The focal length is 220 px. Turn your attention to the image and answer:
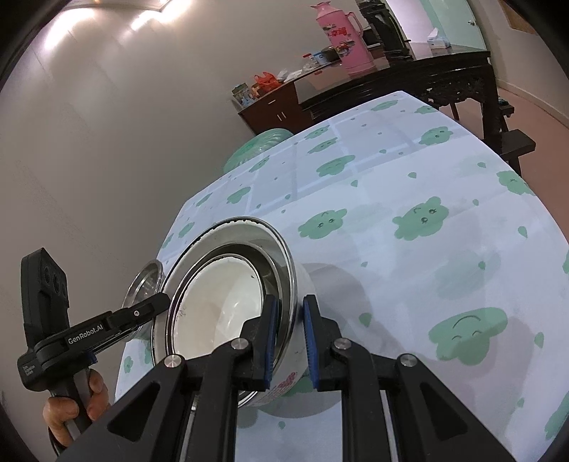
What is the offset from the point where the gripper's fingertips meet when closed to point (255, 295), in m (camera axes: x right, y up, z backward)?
(-0.025, -0.003, -0.039)

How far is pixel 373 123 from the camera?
1.174 feet

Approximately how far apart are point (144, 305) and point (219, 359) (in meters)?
0.146

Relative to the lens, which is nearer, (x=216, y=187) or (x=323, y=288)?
(x=323, y=288)

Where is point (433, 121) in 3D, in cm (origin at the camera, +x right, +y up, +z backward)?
(24.9, 21.1, -26.4)

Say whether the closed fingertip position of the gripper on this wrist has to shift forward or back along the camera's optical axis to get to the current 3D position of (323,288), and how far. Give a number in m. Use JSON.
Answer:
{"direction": "forward", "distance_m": 0.089}

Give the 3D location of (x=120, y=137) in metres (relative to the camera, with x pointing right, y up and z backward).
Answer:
(-0.856, 0.554, -0.778)

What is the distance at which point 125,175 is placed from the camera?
786mm

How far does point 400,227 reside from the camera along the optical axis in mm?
205

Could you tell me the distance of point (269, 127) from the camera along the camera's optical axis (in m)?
2.397

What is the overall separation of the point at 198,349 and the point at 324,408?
0.402 feet

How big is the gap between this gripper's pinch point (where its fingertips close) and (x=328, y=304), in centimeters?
8.7

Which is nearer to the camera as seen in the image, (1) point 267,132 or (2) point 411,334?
(2) point 411,334

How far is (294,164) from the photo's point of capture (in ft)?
1.366

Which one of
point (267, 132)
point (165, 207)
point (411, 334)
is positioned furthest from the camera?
point (267, 132)

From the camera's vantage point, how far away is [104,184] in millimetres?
669

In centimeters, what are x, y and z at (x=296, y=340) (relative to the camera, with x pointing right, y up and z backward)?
(0.5, -5.3, -11.4)

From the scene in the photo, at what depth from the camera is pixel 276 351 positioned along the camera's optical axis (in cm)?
10.8

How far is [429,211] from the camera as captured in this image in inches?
7.59

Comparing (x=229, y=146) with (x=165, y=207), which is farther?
(x=229, y=146)

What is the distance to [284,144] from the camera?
1.729ft

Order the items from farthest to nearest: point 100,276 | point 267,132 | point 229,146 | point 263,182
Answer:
1. point 229,146
2. point 267,132
3. point 100,276
4. point 263,182

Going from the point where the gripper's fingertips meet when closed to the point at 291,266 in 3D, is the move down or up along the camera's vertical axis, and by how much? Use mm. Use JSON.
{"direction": "up", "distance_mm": 25}

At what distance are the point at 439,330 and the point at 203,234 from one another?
22.2cm

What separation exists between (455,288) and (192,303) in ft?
0.758

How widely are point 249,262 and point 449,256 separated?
6.83 inches

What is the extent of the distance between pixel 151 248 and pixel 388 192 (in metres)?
0.938
